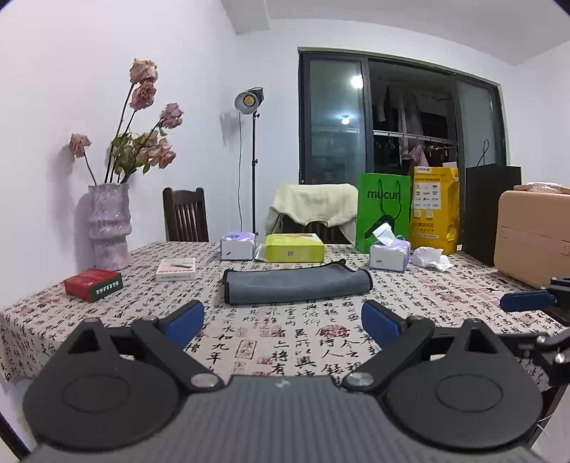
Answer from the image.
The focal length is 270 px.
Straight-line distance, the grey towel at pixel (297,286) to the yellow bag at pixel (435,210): 62.0 cm.
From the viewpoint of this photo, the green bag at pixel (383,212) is 84.2 cm away.
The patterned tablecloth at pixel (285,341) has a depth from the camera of 34.5 cm.
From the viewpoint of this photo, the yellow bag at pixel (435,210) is 80.8 cm away.
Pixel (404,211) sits 83.2 cm from the camera.
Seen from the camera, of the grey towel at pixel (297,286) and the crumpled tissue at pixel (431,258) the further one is the crumpled tissue.
